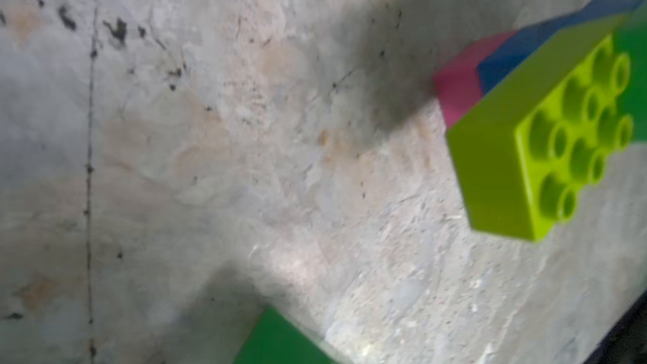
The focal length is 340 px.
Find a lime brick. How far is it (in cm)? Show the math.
Position in the image: (533, 143)
Endpoints: (507, 76), (600, 178)
Size in pixels = sqrt((600 - 507)^2 + (178 - 76)^2) = 138 px
Physical size: about 3.5 cm
Depth = focal length * physical size / size in pixels = 340 * 3.5 / 138 = 8.6 cm
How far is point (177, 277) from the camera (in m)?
0.10
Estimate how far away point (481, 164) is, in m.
0.09
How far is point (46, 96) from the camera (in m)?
0.08
